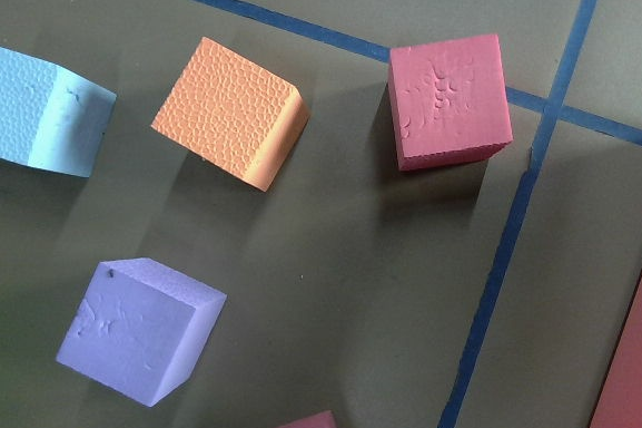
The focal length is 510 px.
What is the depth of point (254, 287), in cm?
33.7
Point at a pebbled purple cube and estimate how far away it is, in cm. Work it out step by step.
Position in the image: (139, 330)
Endpoints: (82, 301), (198, 355)
Apparent span = sqrt((198 - 82)^2 + (355 - 301)^2) = 128 px
Real span ≈ 7.5 cm
Depth = focal length * real span / apparent span = 510 * 7.5 / 128 = 29.9 cm
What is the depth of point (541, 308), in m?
0.329
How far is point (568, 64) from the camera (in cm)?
33.7
